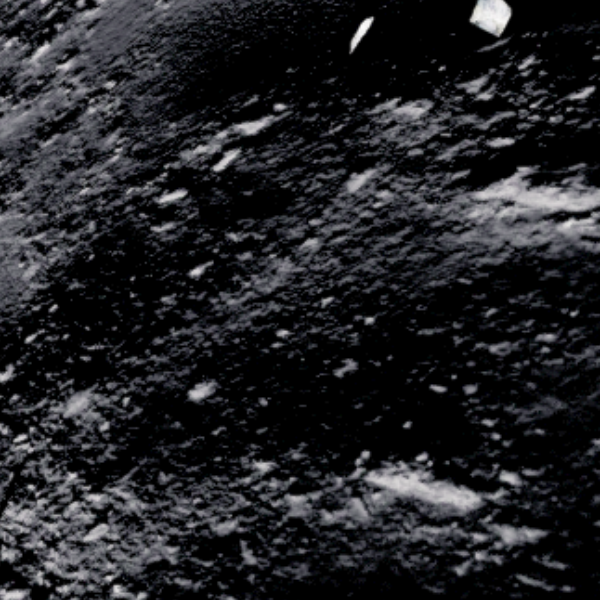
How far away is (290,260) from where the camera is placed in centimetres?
99

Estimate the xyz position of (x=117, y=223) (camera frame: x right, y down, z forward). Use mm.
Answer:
(-405, -163, 1305)

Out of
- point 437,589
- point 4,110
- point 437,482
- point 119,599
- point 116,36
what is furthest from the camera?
point 4,110

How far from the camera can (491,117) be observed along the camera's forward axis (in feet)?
3.12

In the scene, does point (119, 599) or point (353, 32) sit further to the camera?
point (353, 32)

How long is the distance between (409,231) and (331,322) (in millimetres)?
176

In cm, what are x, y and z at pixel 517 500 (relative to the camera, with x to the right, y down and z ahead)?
(23, 21, 63)

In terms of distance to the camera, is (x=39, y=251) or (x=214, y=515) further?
(x=39, y=251)

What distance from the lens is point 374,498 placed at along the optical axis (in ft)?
2.33

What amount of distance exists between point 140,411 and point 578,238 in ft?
2.27

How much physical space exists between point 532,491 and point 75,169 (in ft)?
4.39

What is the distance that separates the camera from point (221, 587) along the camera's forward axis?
0.74 meters

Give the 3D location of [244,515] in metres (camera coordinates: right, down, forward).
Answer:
(-0.08, 0.29, 0.78)

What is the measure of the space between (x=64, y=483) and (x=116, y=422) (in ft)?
0.46

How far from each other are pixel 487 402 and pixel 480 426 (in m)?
0.03

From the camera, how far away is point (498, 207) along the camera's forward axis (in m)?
0.86

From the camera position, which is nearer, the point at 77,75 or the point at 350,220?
the point at 350,220

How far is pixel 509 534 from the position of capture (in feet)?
2.02

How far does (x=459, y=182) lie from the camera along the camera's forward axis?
0.91m

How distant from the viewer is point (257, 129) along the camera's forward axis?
4.04 ft

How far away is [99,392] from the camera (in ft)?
3.43

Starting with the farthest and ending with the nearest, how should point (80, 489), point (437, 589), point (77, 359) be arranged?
point (77, 359)
point (80, 489)
point (437, 589)

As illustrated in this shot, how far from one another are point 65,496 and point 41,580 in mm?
136
